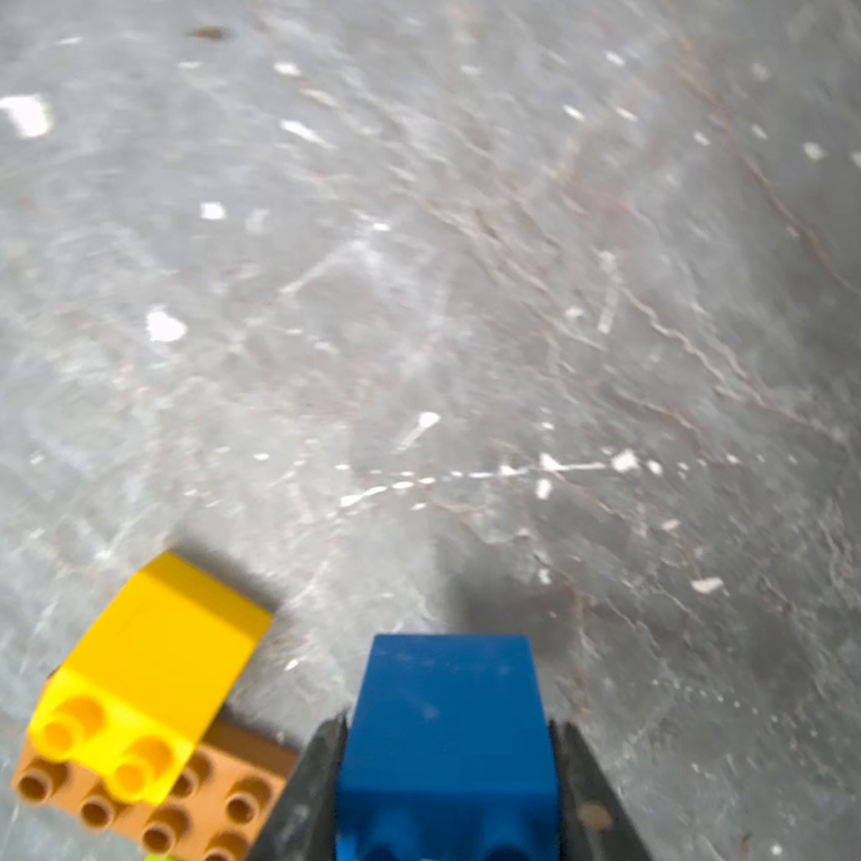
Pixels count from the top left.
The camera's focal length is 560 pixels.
### width of the yellow brick located at (134, 696)?
Probably around 3.2 centimeters.

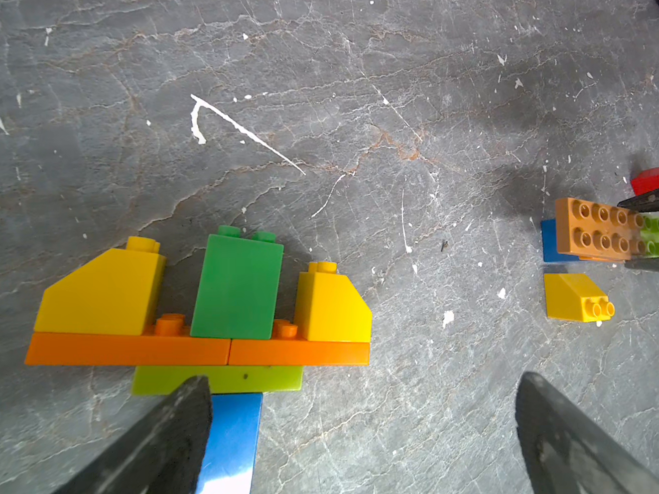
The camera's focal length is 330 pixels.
### width of the green brick located at (236, 300)?
Probably around 3.1 centimeters.

